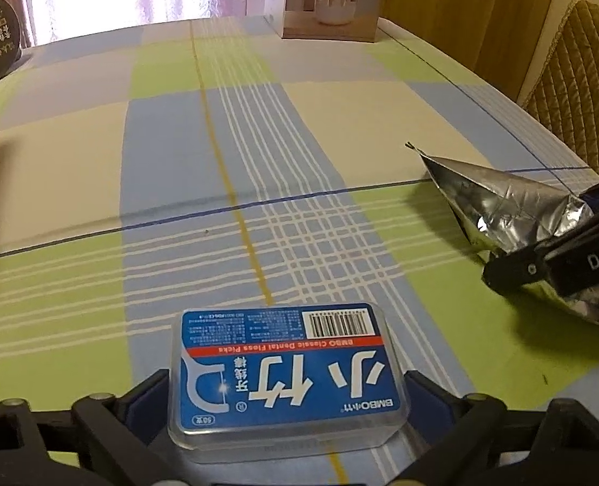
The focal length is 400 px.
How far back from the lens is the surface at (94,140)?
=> Roughly 0.280 meters from the viewpoint.
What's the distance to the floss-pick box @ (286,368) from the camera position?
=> Roughly 0.131 meters from the viewpoint.
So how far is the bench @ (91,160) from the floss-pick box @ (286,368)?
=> Close to 0.221 meters.
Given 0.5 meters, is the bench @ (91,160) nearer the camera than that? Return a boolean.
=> true
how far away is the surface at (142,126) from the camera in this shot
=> 0.297 meters.
